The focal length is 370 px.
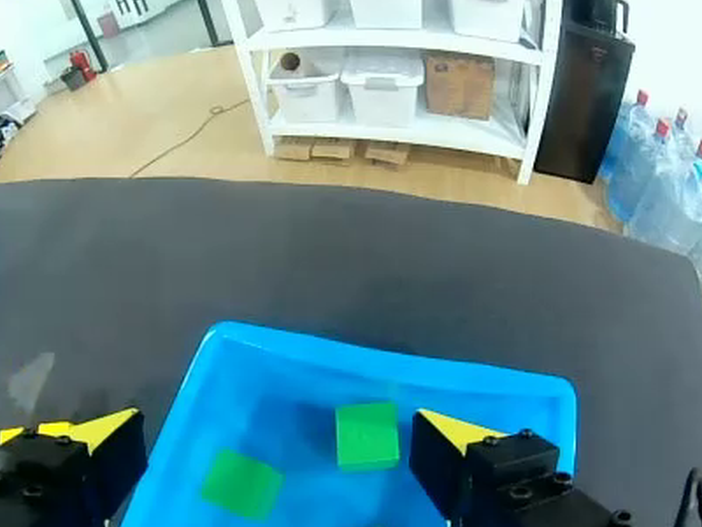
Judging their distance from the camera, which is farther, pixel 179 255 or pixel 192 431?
pixel 179 255

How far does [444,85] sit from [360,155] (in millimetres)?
465

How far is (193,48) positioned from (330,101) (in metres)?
2.506

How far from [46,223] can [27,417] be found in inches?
10.23

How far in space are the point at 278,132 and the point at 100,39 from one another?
10.286 ft

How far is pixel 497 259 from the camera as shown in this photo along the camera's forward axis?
0.265 metres

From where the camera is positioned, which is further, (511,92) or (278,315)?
(511,92)

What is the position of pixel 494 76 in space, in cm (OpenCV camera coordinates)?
(56.1, -70.1, 120.2)

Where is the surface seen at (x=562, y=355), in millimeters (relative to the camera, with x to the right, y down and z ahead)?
(143, 57, 214)

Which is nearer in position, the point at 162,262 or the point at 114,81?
the point at 162,262

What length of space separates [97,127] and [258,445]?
9.173 feet

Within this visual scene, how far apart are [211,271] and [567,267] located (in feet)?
0.920

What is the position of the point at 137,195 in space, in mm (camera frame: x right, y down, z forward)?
(-225, -77, 347)

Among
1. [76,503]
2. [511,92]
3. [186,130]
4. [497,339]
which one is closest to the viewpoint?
[76,503]

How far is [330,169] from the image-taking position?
1473 millimetres

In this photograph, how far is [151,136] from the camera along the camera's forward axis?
6.036 feet

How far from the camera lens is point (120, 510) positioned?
0.158 m

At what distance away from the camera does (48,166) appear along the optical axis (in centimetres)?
188.3

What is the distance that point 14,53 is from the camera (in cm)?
229.7

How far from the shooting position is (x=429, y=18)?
113.6cm

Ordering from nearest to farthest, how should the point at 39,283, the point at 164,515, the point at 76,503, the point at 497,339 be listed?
the point at 76,503
the point at 164,515
the point at 497,339
the point at 39,283

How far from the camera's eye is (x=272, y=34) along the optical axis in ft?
3.823

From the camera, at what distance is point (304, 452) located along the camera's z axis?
0.604ft
